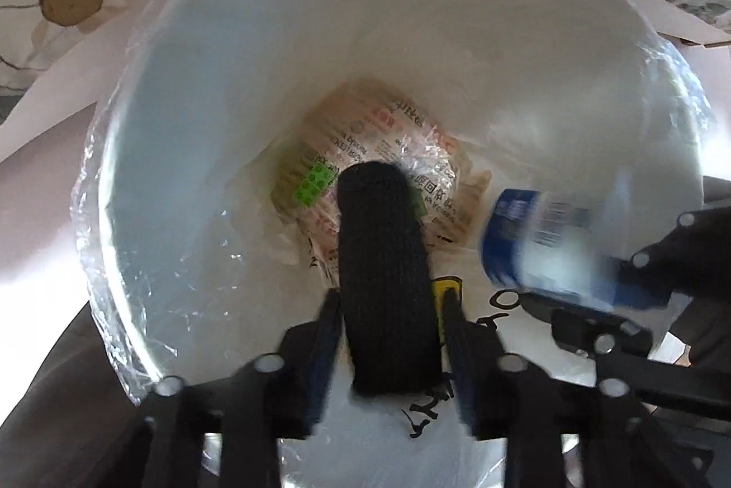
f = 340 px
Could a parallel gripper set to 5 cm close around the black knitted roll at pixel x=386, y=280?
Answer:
Yes.
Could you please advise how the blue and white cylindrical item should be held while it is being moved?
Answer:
Firmly around its sides
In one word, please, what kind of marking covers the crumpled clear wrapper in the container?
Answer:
Text
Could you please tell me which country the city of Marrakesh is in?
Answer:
Morocco
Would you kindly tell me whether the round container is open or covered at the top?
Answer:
Open at the top
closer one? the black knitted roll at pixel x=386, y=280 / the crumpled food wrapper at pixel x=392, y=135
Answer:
The black knitted roll.
